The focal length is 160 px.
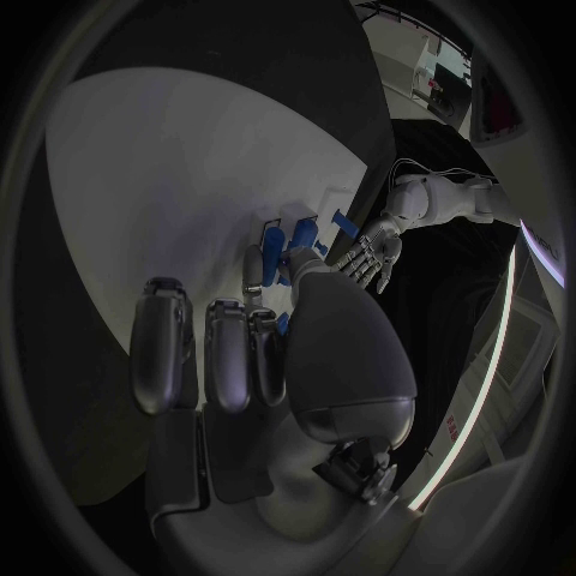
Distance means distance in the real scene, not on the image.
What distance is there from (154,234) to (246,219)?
63 mm

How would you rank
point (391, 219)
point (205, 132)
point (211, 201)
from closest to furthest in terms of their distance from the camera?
point (205, 132), point (211, 201), point (391, 219)

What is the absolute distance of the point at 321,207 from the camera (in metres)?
0.189

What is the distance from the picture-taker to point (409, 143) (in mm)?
735

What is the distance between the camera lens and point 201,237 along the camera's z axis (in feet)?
0.294

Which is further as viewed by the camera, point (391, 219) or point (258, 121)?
point (391, 219)

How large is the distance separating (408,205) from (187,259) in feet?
1.437

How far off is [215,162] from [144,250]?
0.170 feet

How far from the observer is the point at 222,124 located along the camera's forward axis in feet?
0.202

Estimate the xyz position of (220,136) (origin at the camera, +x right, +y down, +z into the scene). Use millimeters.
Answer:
(-32, -61, 64)

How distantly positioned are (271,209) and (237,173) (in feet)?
0.148

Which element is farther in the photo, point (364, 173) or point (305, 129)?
point (364, 173)

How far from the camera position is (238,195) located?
0.094 metres

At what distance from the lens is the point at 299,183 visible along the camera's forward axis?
5.29 inches

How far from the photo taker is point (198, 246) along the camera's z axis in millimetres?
92

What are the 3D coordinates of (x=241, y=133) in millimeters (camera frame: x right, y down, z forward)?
(-23, -67, 72)

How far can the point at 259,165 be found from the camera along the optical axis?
0.093 meters

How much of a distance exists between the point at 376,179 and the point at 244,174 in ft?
1.416

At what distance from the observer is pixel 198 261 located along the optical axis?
9.8cm

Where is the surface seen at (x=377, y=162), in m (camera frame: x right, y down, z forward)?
(0.219, -0.233, 0.299)

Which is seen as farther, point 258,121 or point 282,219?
point 282,219

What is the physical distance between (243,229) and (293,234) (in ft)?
0.158

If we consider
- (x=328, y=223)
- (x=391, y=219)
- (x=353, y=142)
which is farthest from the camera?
(x=391, y=219)
